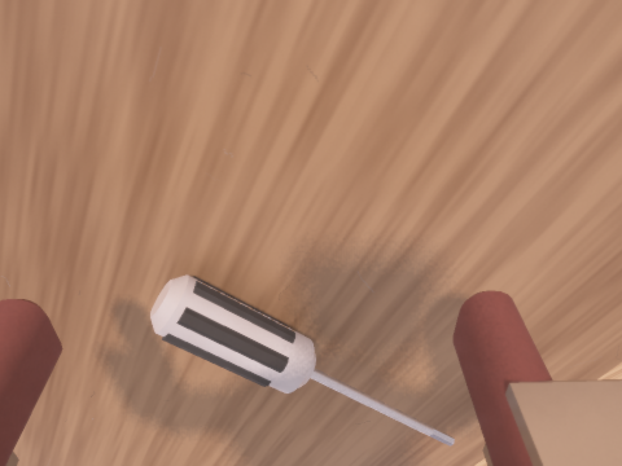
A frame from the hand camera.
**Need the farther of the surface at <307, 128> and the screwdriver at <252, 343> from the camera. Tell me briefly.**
Probably the screwdriver at <252, 343>.

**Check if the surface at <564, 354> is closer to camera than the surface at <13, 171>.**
nope

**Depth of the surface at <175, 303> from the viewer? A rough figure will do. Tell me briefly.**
Around 0.12 metres.

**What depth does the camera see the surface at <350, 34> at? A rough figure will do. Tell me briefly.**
0.09 metres, roughly.

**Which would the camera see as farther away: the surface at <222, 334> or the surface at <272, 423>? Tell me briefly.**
The more distant is the surface at <272, 423>.

